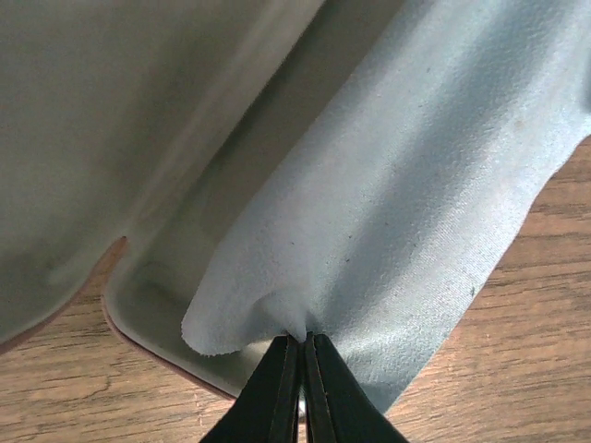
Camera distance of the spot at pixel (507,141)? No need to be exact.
Roughly 0.09 m.

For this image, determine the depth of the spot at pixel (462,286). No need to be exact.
Roughly 0.10 m.

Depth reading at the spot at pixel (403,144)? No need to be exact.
Roughly 0.08 m.

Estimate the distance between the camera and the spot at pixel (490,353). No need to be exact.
Roughly 0.12 m.

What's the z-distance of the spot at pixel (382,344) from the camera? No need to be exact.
Roughly 0.10 m.

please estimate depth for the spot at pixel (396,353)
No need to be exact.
Roughly 0.10 m.

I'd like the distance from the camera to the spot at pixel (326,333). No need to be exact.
Roughly 0.09 m.

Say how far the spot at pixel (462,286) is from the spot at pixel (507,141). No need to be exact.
Roughly 0.04 m.

